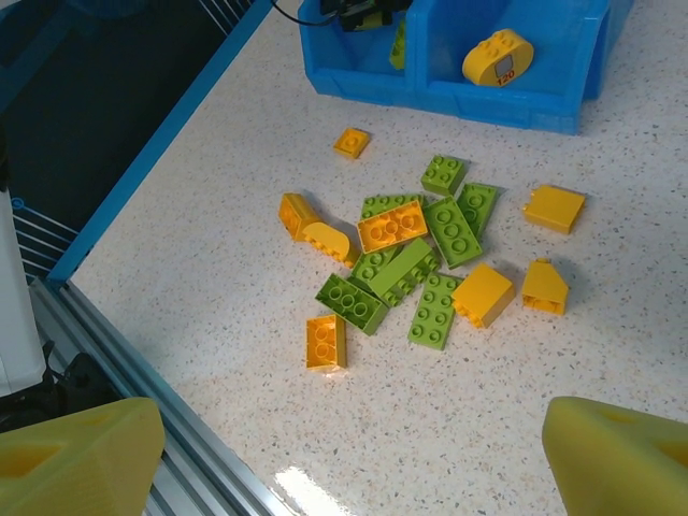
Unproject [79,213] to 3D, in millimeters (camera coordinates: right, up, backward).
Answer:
(-436, 80, -682)

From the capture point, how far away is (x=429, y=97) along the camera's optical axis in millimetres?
422

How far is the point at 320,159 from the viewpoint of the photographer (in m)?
0.512

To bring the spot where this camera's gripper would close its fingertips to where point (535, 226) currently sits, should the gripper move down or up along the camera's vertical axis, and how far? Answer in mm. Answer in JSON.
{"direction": "up", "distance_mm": 66}

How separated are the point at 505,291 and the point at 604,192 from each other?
0.131m

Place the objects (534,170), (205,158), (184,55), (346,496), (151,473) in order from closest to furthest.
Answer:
(151,473) → (346,496) → (534,170) → (205,158) → (184,55)

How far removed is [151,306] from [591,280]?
1.596 feet

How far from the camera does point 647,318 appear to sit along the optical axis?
308 mm

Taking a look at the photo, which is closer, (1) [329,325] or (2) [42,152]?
(1) [329,325]

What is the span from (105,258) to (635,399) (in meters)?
0.648

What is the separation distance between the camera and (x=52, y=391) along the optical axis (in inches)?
15.53

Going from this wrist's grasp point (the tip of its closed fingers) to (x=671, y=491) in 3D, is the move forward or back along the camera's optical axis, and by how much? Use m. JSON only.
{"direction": "back", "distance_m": 0.035}

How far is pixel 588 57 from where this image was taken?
314 mm

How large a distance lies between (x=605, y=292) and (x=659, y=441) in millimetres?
299

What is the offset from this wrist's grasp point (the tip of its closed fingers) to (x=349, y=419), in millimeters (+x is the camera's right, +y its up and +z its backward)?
(2, -104, -275)

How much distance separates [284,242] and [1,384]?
0.285m

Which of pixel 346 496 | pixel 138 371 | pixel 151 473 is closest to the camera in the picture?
pixel 151 473

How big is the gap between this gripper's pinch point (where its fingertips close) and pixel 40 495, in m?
0.056

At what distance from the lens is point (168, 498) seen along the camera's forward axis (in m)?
0.410

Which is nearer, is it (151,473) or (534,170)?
(151,473)

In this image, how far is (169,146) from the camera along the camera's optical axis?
666mm

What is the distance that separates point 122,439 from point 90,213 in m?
0.734

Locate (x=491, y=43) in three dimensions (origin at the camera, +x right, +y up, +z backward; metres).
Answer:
(0.148, 0.221, -0.422)

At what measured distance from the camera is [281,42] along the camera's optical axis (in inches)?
25.75

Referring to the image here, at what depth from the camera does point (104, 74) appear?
63.1 cm

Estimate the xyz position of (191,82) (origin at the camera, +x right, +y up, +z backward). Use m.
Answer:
(-0.270, 0.317, -0.735)

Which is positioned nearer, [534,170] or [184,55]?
[534,170]
